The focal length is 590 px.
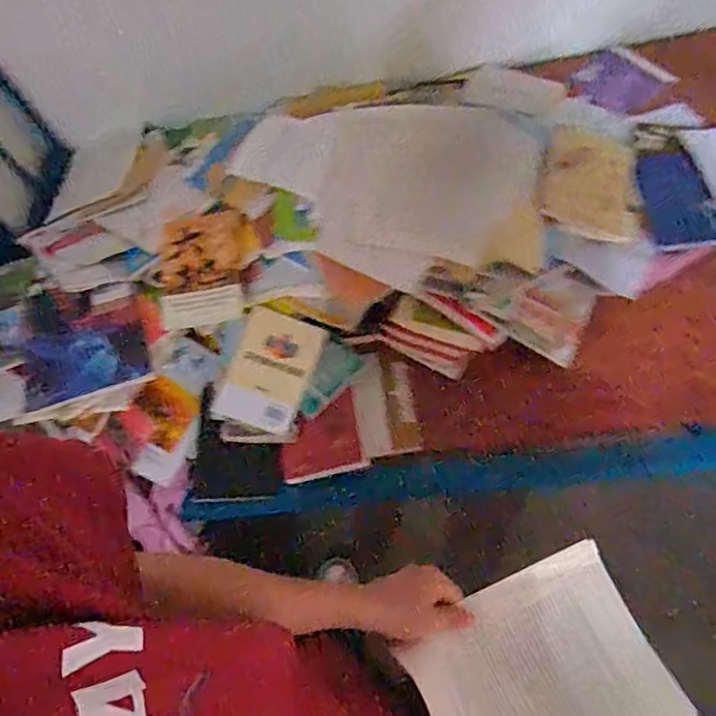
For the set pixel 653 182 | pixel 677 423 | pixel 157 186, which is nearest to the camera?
pixel 677 423

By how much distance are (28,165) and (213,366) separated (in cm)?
74.8

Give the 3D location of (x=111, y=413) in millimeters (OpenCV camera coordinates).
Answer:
(-411, 92, 989)

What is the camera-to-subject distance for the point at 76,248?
1117mm

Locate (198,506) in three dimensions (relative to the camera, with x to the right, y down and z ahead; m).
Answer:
(-0.279, 0.259, 1.041)

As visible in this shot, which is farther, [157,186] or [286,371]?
[157,186]

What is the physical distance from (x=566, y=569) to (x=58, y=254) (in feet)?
3.309

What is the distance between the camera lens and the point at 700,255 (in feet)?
3.241

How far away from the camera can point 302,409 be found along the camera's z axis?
3.467 ft

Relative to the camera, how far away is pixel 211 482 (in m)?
1.051

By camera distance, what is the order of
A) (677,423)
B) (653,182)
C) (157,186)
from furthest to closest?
1. (157,186)
2. (653,182)
3. (677,423)

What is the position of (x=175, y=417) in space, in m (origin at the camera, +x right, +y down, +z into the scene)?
(-0.324, 0.105, 1.054)

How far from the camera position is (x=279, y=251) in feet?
3.265

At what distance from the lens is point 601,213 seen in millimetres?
1025

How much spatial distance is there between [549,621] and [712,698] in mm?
568

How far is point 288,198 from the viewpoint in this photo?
101.7cm

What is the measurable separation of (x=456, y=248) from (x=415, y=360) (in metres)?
0.208

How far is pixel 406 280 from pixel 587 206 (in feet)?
1.128

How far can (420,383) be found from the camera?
1048 mm

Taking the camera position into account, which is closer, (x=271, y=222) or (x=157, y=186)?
(x=271, y=222)

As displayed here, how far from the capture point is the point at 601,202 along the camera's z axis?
102.9cm

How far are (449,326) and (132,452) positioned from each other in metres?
0.589
